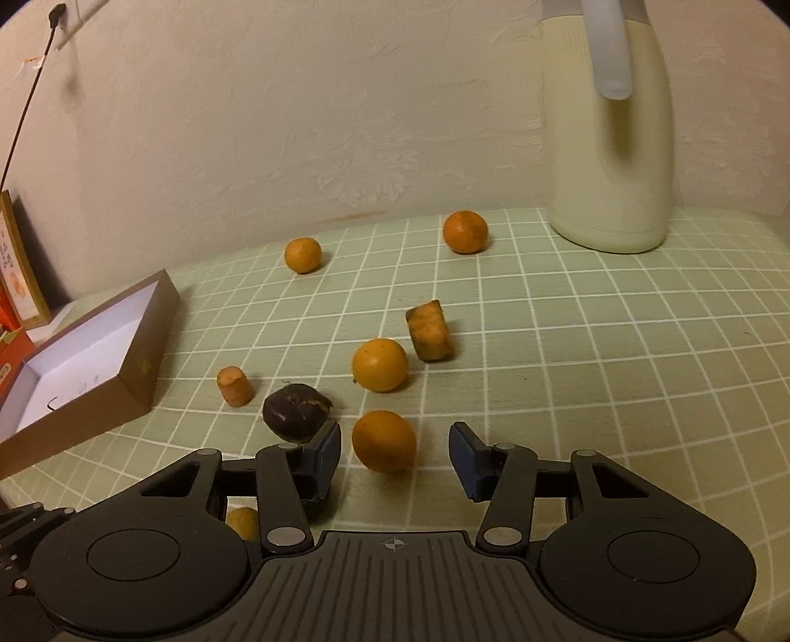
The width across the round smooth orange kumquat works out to three centimetres.
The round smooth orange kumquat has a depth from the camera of eighteen centimetres.
